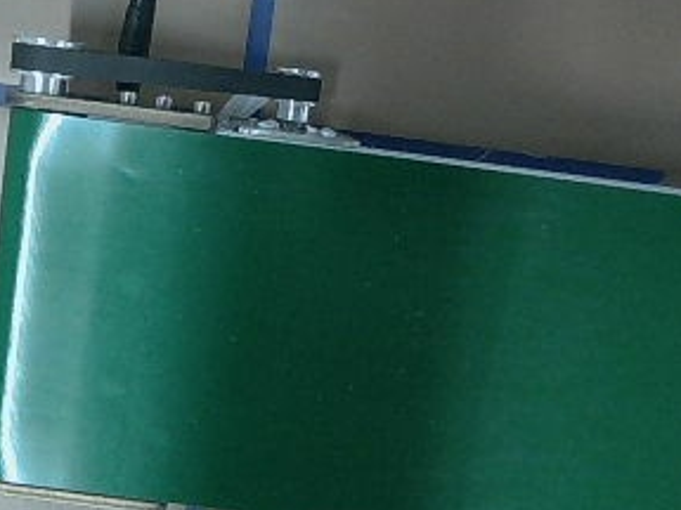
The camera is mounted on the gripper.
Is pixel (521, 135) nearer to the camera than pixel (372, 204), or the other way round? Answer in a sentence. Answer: It looks like pixel (372, 204) is nearer.
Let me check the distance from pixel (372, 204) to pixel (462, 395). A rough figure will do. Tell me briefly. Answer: Roughly 83 mm in a straight line.
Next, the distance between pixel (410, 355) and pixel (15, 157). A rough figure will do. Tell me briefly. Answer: Just about 170 mm.
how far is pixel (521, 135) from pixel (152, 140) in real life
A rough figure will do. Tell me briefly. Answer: roughly 176 mm
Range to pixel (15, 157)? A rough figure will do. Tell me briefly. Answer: Somewhere near 405 mm.
